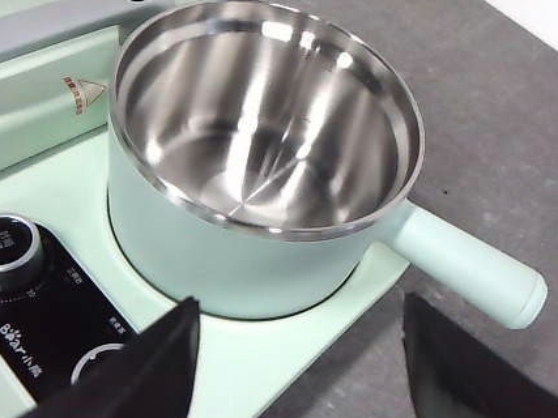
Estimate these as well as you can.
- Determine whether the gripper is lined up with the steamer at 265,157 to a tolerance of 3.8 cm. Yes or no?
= No.
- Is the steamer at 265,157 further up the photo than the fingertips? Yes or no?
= Yes.
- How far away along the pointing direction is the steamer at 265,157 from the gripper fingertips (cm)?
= 23.7
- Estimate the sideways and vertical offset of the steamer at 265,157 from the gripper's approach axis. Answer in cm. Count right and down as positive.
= -2.2, 4.9
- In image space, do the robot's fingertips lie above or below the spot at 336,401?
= Above.
